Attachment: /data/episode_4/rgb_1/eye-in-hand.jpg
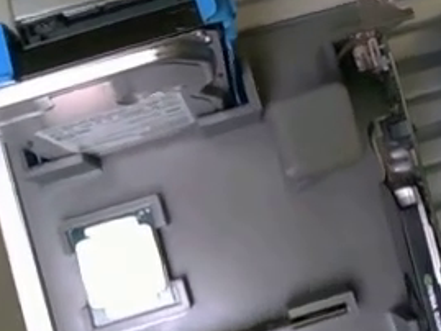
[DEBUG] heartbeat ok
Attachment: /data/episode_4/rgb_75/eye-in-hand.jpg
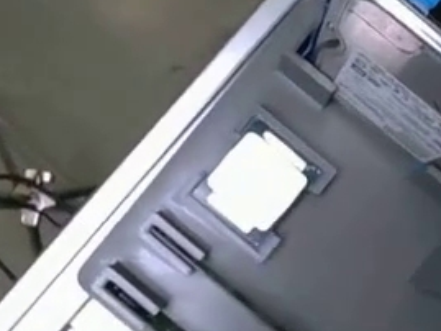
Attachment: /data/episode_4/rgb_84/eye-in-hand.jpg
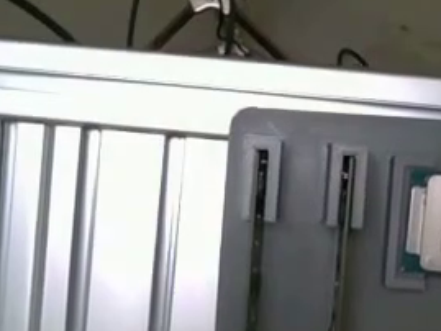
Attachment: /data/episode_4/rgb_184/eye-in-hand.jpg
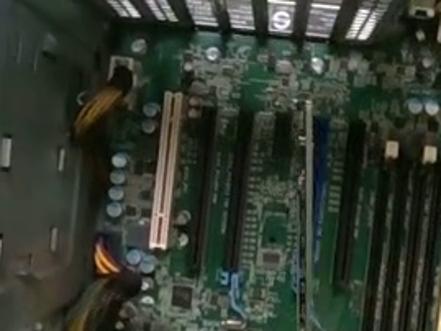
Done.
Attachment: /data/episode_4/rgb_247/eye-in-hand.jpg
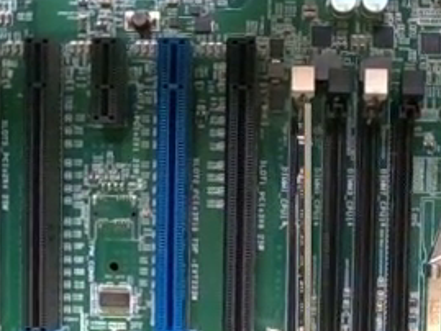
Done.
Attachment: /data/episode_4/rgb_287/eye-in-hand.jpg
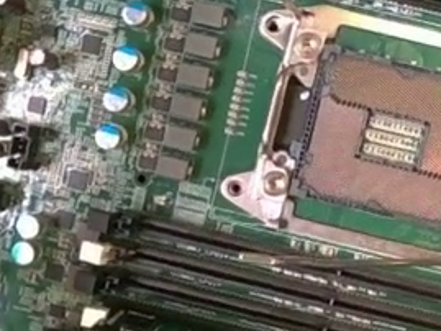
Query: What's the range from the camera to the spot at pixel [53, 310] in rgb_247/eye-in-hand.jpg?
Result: The camera's distance to the spot at pixel [53, 310] in rgb_247/eye-in-hand.jpg comes out to 200 mm.
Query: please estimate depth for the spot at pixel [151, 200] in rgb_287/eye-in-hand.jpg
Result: The camera's distance to the spot at pixel [151, 200] in rgb_287/eye-in-hand.jpg comes out to 224 mm.
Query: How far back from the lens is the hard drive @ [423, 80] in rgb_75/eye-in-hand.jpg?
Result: Measured from the camera, the hard drive @ [423, 80] in rgb_75/eye-in-hand.jpg is 240 mm away.
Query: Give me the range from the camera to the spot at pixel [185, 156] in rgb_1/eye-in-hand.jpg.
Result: The distance from the camera to the spot at pixel [185, 156] in rgb_1/eye-in-hand.jpg is 365 mm.
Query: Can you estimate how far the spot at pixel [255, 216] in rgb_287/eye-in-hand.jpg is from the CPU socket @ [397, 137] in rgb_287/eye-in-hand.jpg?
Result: Taking depth into account, the CPU socket @ [397, 137] in rgb_287/eye-in-hand.jpg and the spot at pixel [255, 216] in rgb_287/eye-in-hand.jpg are 55 mm apart.
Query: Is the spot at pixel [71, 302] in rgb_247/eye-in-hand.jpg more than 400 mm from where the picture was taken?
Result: Nope.
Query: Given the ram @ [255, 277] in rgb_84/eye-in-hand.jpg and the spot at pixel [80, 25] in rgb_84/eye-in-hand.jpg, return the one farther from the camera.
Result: Between the spot at pixel [80, 25] in rgb_84/eye-in-hand.jpg and the ram @ [255, 277] in rgb_84/eye-in-hand.jpg, the one that lies farther from the camera is the spot at pixel [80, 25] in rgb_84/eye-in-hand.jpg.
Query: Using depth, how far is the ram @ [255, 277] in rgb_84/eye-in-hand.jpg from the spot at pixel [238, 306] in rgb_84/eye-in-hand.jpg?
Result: A straight line from the ram @ [255, 277] in rgb_84/eye-in-hand.jpg to the spot at pixel [238, 306] in rgb_84/eye-in-hand.jpg would be 16 mm long.
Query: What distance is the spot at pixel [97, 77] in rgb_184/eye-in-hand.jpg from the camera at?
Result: The camera sees the spot at pixel [97, 77] in rgb_184/eye-in-hand.jpg at a depth of 357 mm.
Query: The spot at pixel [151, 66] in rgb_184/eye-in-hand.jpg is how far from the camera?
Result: Seen from the camera, the spot at pixel [151, 66] in rgb_184/eye-in-hand.jpg lies at a depth of 369 mm.
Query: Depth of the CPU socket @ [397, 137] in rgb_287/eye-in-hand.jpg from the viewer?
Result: The depth of the CPU socket @ [397, 137] in rgb_287/eye-in-hand.jpg is 213 mm.
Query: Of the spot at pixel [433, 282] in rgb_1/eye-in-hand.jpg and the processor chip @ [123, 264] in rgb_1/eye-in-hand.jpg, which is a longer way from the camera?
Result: As for the spot at pixel [433, 282] in rgb_1/eye-in-hand.jpg and the processor chip @ [123, 264] in rgb_1/eye-in-hand.jpg, the farther away is the processor chip @ [123, 264] in rgb_1/eye-in-hand.jpg.
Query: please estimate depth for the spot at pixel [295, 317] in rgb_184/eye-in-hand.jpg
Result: The spot at pixel [295, 317] in rgb_184/eye-in-hand.jpg lies at roughly 358 mm from the camera.
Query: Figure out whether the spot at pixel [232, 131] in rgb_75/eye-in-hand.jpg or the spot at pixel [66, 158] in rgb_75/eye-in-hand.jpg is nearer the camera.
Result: Looking at the spot at pixel [66, 158] in rgb_75/eye-in-hand.jpg and the spot at pixel [232, 131] in rgb_75/eye-in-hand.jpg, what sits nearer the lens is the spot at pixel [232, 131] in rgb_75/eye-in-hand.jpg.
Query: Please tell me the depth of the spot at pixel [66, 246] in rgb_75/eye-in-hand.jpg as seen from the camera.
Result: The range from the camera to the spot at pixel [66, 246] in rgb_75/eye-in-hand.jpg is 365 mm.
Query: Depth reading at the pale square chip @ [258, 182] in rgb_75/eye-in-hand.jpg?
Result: The pale square chip @ [258, 182] in rgb_75/eye-in-hand.jpg has a depth from the camera of 344 mm.
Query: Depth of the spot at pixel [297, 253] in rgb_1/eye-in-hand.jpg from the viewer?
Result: The spot at pixel [297, 253] in rgb_1/eye-in-hand.jpg sits 356 mm from the camera.
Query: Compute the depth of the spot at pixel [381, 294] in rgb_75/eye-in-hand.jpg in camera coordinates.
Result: The spot at pixel [381, 294] in rgb_75/eye-in-hand.jpg has a depth from the camera of 346 mm.
